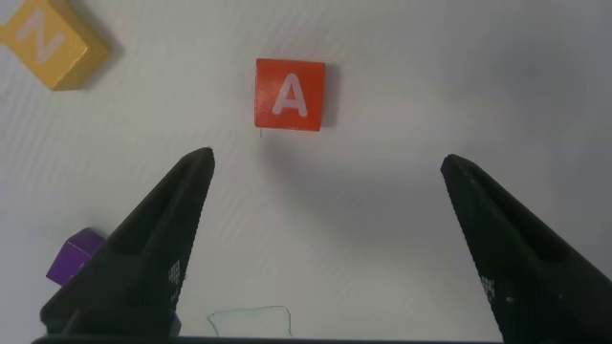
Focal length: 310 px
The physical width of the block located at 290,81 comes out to 29 mm.
